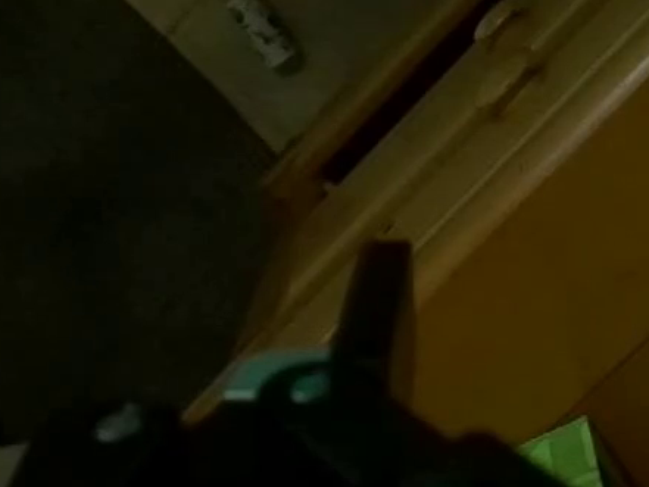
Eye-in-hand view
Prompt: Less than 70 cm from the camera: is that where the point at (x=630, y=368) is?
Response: yes

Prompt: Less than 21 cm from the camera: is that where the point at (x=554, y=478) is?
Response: yes

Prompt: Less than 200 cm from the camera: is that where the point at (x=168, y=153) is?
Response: yes

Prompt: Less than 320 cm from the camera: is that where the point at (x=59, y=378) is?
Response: yes

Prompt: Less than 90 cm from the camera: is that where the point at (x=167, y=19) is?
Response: no

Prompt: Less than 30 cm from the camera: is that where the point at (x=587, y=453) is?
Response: no

